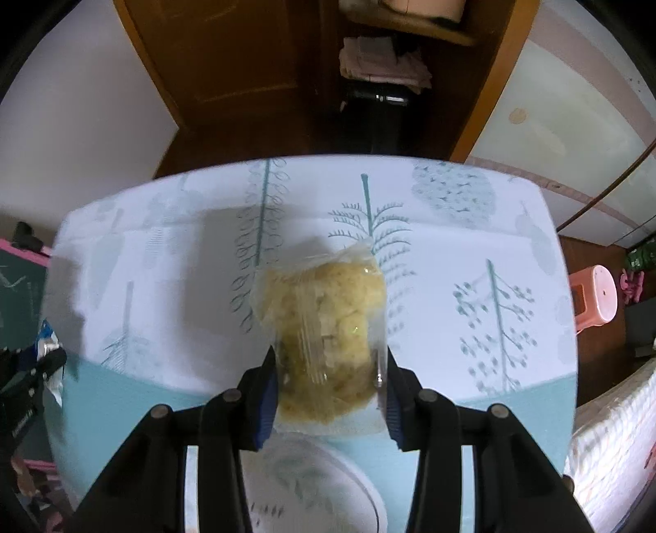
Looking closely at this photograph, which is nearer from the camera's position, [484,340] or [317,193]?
[484,340]

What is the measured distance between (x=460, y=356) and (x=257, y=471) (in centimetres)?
16.2

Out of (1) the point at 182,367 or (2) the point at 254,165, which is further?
(2) the point at 254,165

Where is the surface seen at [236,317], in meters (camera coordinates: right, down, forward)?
(-0.064, 0.024, 0.163)

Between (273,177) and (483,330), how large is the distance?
0.671ft

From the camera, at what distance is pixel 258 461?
0.442 ft

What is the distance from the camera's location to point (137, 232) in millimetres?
188

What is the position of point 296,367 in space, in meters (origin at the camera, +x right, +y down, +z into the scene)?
(-0.012, 0.032, 0.090)

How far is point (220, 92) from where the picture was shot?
87.5 cm

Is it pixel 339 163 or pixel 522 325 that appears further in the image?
pixel 339 163

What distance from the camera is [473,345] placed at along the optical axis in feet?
0.500

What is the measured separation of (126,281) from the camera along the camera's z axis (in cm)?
17.5

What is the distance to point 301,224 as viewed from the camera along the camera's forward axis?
18.1cm

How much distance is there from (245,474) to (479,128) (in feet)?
2.371

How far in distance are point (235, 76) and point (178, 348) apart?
1227 millimetres

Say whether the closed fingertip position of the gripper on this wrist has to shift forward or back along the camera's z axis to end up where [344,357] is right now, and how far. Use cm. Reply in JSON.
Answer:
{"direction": "back", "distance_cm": 4.4}

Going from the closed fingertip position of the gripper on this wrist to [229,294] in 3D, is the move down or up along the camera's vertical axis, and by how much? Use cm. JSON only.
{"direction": "up", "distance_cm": 2.8}

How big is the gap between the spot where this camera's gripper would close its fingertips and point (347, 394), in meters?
0.044

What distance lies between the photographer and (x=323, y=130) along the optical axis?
3.275 feet

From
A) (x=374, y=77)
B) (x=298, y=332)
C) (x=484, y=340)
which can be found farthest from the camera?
(x=374, y=77)

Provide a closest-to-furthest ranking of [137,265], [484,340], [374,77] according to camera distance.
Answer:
[484,340] → [137,265] → [374,77]

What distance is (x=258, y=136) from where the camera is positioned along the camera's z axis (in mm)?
1013

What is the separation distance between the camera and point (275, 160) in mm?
201

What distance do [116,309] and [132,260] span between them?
48 millimetres

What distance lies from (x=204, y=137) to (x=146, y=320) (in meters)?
1.277

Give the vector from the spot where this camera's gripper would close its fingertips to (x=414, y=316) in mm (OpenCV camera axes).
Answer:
(56, -14, 31)

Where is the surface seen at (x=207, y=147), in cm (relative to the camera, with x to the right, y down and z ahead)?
(-60.6, -67.1, 101.3)
